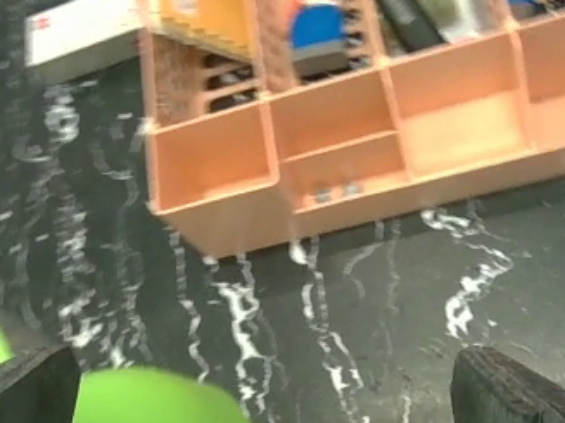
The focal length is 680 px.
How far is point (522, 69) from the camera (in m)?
0.409
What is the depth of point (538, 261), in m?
0.448
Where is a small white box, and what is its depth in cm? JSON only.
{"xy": [83, 35], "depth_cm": 58.4}
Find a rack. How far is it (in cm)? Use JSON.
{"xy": [394, 125], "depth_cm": 44.0}
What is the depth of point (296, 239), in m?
0.500
